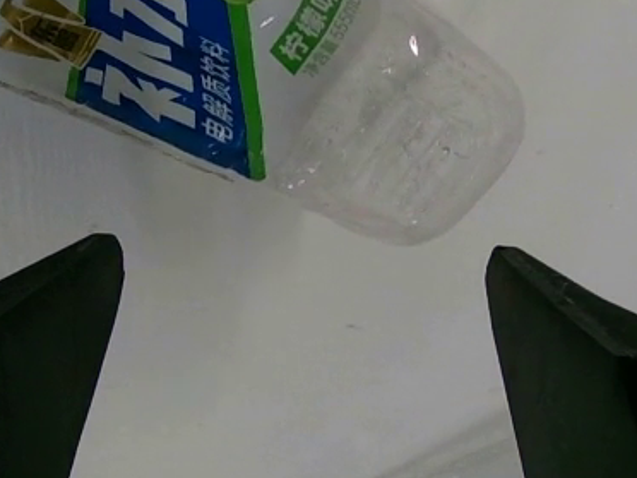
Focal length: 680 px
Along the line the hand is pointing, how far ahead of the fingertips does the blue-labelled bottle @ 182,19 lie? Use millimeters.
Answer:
25
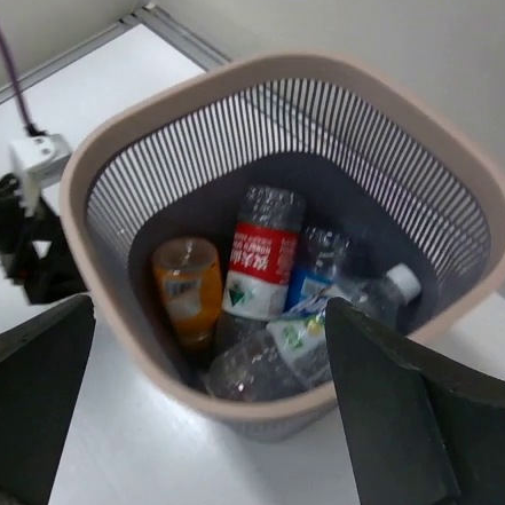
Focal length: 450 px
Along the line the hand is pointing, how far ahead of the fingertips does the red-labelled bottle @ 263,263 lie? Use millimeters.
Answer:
181
